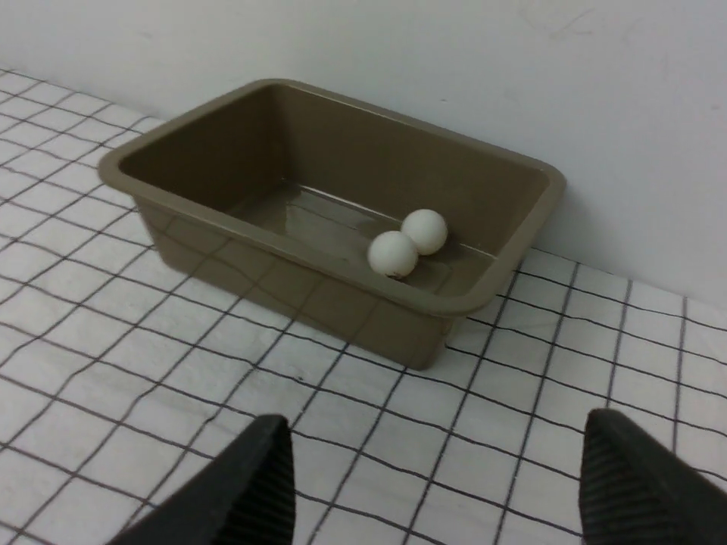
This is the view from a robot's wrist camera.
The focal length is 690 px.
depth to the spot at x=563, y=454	44.2 centimetres
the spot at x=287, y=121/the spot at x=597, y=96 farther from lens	the spot at x=287, y=121
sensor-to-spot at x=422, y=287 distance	56.9 centimetres
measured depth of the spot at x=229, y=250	50.0 centimetres
